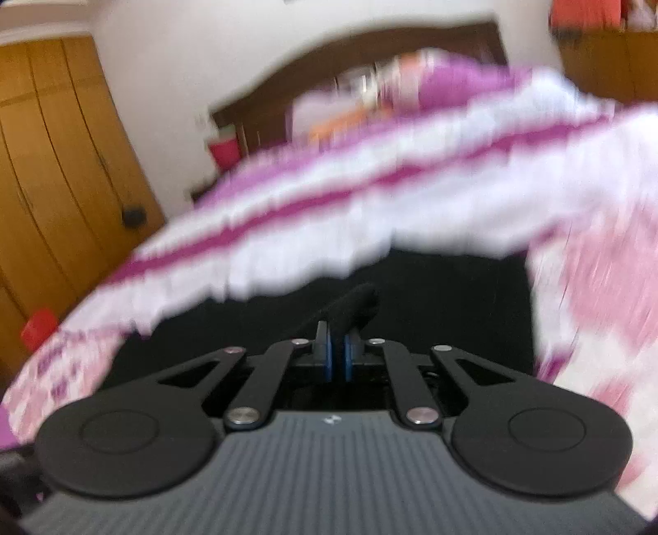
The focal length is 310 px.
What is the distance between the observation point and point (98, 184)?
180.6cm

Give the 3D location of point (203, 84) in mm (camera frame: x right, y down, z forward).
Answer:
(-979, -1264, 1897)

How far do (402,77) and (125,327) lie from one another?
1053 mm

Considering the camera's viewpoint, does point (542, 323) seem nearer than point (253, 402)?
No

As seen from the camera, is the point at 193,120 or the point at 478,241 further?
the point at 193,120

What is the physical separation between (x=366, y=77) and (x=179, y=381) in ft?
6.638

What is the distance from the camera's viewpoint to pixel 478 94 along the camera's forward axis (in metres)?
0.720

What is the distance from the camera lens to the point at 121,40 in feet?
5.502

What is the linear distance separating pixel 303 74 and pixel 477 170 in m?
1.808

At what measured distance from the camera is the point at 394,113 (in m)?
1.067

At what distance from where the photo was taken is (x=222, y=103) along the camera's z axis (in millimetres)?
1953

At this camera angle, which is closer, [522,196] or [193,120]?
[522,196]

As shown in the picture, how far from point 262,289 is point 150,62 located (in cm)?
259.4

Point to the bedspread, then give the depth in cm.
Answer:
(411, 197), 36.6 cm

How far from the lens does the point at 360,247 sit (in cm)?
32.5

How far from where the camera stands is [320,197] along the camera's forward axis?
565mm

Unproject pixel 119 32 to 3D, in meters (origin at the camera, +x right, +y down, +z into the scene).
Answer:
(-1.896, -1.948, 1.636)

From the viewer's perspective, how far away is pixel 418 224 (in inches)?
12.42

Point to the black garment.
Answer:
(354, 307)
